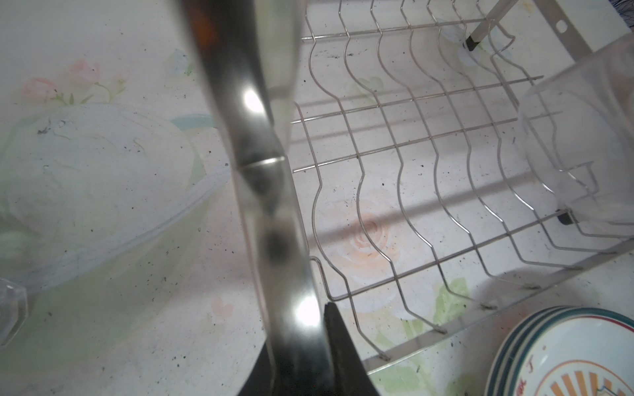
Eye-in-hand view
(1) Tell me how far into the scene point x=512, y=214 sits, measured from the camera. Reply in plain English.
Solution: 23.3 centimeters from the camera.
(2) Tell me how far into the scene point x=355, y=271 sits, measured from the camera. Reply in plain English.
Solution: 19.3 centimeters from the camera.
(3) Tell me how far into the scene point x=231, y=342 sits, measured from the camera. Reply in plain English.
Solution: 16.6 centimeters from the camera.
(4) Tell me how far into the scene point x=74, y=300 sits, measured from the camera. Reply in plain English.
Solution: 16.0 centimeters from the camera.
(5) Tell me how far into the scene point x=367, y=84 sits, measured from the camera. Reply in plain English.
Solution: 25.3 centimeters from the camera.
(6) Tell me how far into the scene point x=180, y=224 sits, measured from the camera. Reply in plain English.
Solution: 18.5 centimeters from the camera.
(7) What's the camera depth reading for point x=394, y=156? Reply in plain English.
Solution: About 23.0 centimeters from the camera.
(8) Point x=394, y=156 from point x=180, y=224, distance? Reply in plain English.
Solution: Estimated: 20.8 centimeters.
